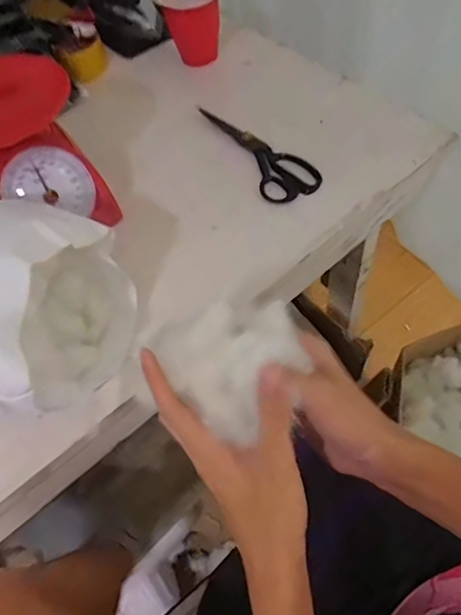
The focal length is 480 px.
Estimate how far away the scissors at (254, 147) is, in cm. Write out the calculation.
Opposite edges: (199, 112), (320, 174)
True span parallel to the image plane ≈ 18.9 cm
Span in the image = √((320 − 199)² + (174 − 112)²) = 136 px
Distance from the camera = focal length × true span / span in the image = 480 × 18.9 / 136 = 66.7 cm
